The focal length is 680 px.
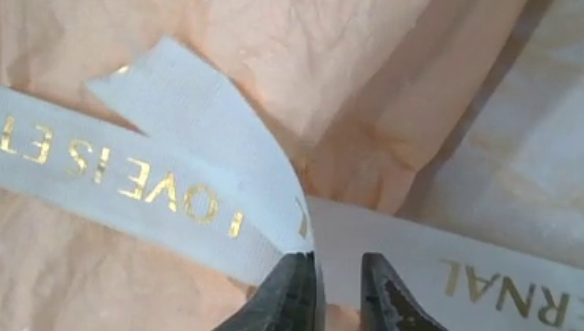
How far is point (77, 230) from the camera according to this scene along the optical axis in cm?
17.9

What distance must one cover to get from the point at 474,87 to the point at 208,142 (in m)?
0.070

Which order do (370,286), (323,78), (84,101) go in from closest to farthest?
(370,286) < (323,78) < (84,101)

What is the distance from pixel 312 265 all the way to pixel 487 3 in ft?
0.254

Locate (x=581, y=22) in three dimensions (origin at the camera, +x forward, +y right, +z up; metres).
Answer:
(0.182, 0.080, 0.039)

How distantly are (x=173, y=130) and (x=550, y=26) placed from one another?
107 millimetres

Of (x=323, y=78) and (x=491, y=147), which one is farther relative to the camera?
(x=491, y=147)

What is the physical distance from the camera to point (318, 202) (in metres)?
0.169

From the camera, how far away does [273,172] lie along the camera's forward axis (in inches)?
6.08

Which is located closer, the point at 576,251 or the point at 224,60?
the point at 224,60

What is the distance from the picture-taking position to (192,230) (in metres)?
0.166

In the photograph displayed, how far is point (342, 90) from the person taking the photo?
0.149 meters

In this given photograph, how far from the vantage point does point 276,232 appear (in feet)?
0.517

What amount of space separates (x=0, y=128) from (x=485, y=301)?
0.134m

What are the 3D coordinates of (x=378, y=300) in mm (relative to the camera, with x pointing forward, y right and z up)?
(110, 14, -22)

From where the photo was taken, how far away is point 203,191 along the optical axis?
0.538 feet

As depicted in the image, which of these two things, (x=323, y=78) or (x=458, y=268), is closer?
(x=323, y=78)

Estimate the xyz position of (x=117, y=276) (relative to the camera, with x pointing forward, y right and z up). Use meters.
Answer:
(0.176, -0.044, -0.028)

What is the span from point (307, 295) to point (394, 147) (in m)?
0.066

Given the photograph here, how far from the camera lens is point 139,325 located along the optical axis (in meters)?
0.174

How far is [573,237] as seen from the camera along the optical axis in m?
0.177

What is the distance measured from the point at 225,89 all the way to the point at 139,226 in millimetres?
41

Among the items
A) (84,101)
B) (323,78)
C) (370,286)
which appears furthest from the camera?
(84,101)
